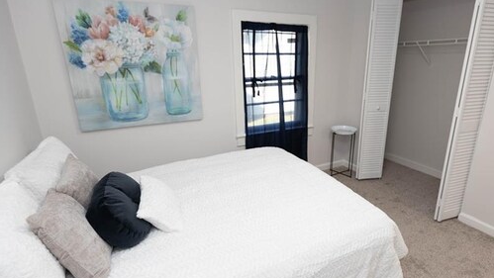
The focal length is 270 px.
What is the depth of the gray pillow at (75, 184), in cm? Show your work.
Edge pixels: (61, 170), (93, 189)
Real size: about 20.8 cm
Size in pixels = sqrt((93 - 61)^2 + (189 - 170)^2) = 37 px
Depth = focal length * real size / size in pixels = 270 * 20.8 / 37 = 151.8 cm
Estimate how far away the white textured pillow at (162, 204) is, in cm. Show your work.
Edge pixels: (159, 179), (159, 230)
Real size: about 28.9 cm
Size in pixels = 230 - 179 = 51 px
Depth = focal length * real size / size in pixels = 270 * 28.9 / 51 = 153.0 cm
